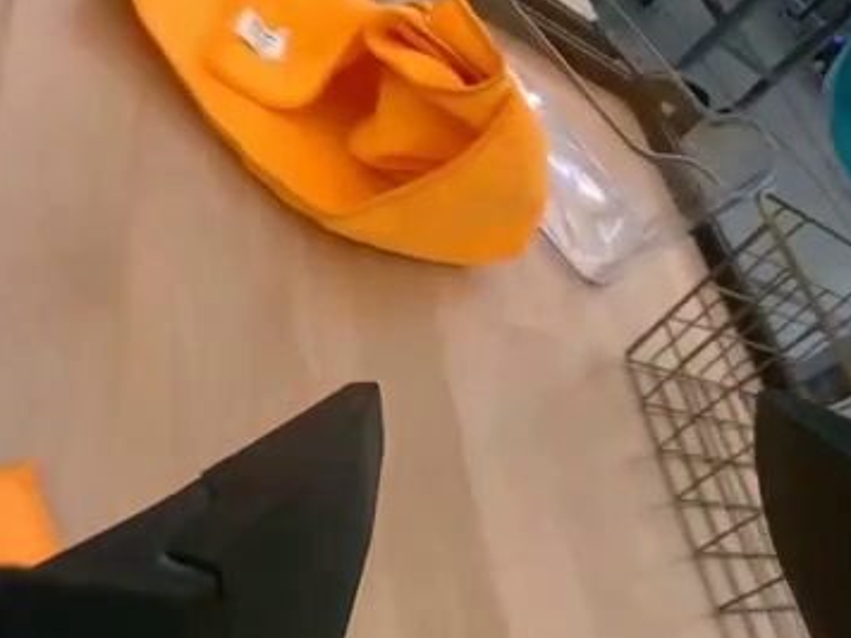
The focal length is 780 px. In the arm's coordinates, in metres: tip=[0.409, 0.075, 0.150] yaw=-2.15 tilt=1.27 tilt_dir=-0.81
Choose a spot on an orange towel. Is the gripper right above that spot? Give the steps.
Orange towel: at (354, 91)
Where the gripper would land: below the image
Gap right in the image: about -0.008 m
Gap up in the image: about 0.267 m
Image right, in the arm's axes = (cos(yaw), sin(yaw)) = (cos(-2.15), sin(-2.15)) = (-0.547, -0.837)
Image up, in the arm's axes = (-sin(yaw), cos(yaw)) = (0.837, -0.547)
Move = gap right * image right + gap up * image up = -0.008 * (-0.547, -0.837) + 0.267 * (0.837, -0.547) = (0.228, -0.139) m
New position = tip + move = (0.409, 0.075) + (0.228, -0.139) = (0.637, -0.064) m
Distance to move = sqrt(0.228^2 + (-0.139)^2) = 0.267 m
Lined up (within 0.02 m)? 0.267 >= 0.02, so no
